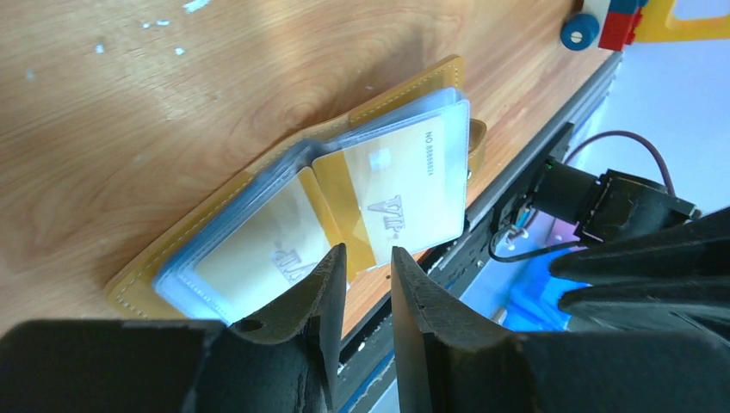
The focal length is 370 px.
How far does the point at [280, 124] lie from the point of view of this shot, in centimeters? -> 13.3
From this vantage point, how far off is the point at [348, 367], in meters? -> 0.281
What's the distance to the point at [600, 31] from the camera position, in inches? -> 12.1
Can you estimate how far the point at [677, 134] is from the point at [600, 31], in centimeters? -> 42.3
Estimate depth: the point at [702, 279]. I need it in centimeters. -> 12.0
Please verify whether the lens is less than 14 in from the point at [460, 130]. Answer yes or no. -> Yes.
